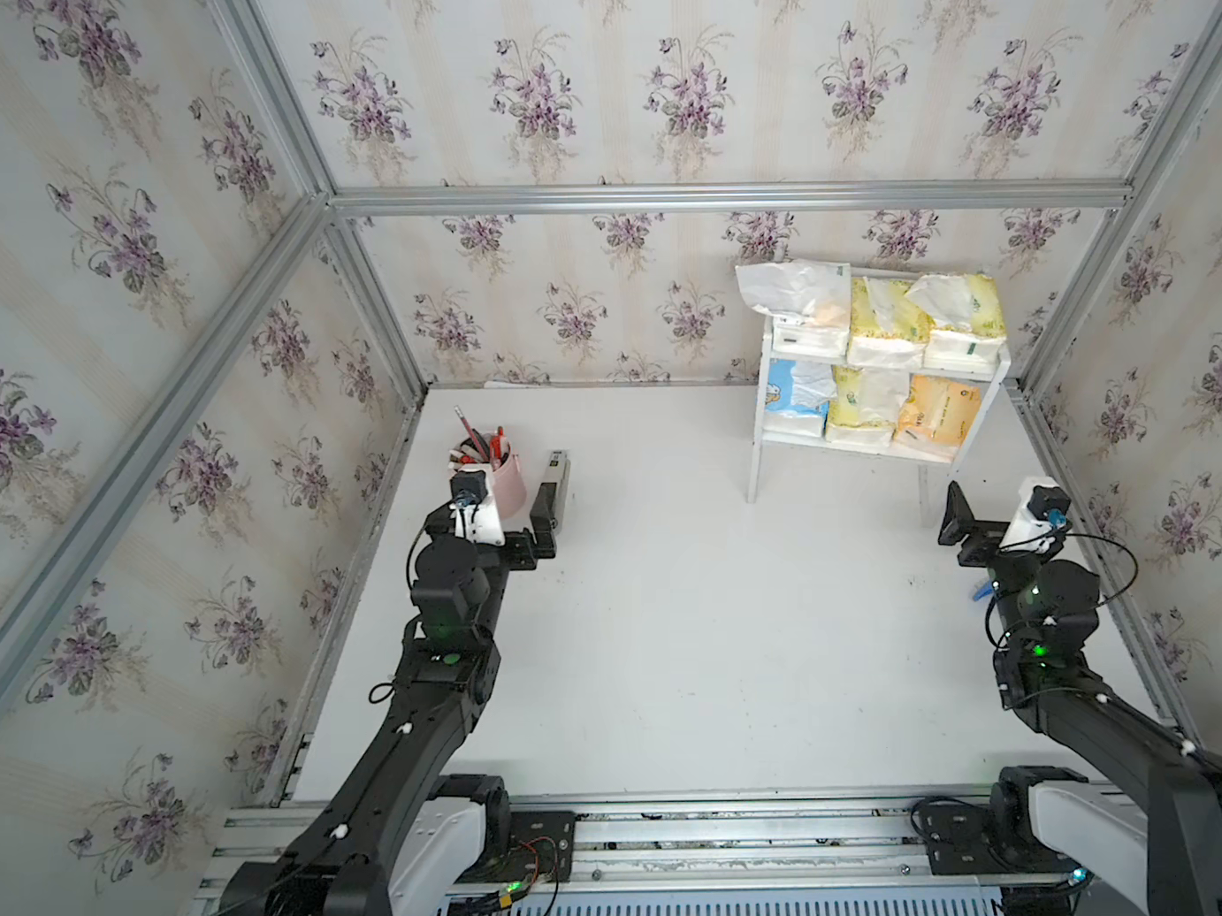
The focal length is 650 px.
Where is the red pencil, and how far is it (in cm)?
(475, 433), 99.2 cm
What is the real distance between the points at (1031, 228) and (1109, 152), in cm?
14.0
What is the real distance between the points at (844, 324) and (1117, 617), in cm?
62.5
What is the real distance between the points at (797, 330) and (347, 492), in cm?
74.5
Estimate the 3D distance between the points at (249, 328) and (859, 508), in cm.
87.3
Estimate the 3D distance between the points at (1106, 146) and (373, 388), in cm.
121.8
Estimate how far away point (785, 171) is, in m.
0.971
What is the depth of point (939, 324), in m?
0.747
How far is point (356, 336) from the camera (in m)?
1.071
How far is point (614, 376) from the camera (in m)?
1.246
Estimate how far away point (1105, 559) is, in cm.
105.6
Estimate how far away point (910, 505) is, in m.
1.052
